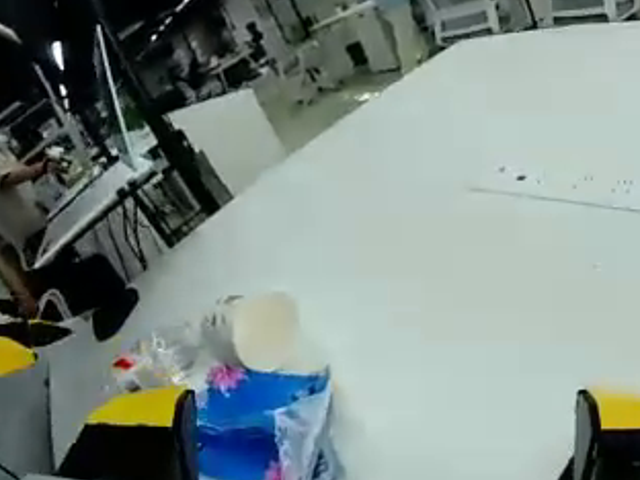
The depth of the spot at pixel (259,23) exceeds that of the spot at pixel (540,302) by 4.793 m.
In this image, the depth of the spot at pixel (226,19) is roughly 4.983 m.
Between the spot at pixel (298,7) and the spot at pixel (277,415), the one lying at greater depth is the spot at pixel (298,7).
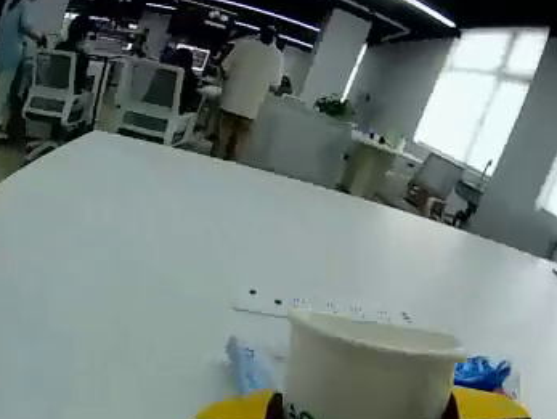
The depth of the spot at pixel (116,342) exceeds that of the spot at pixel (378,355) by 0.200 m.
In this image, the depth of the spot at pixel (491,109) is roughly 3.018 m.
Between the spot at pixel (217,26) and the spot at pixel (427,21), the one lying at greater depth is the spot at pixel (427,21).
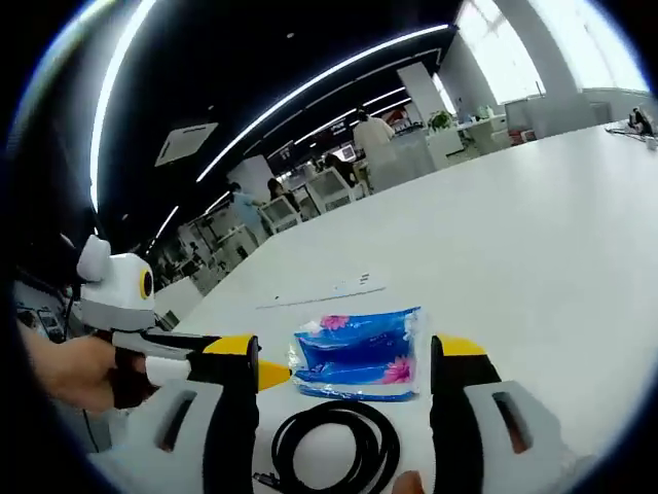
The depth of the spot at pixel (239,256) exceeds that of the spot at pixel (414,239) by 4.196 m.
In this image, the depth of the spot at pixel (346,216) is roughly 0.748 m.
Between the spot at pixel (504,348) and the spot at pixel (462,233), the one lying at greater depth is the spot at pixel (462,233).
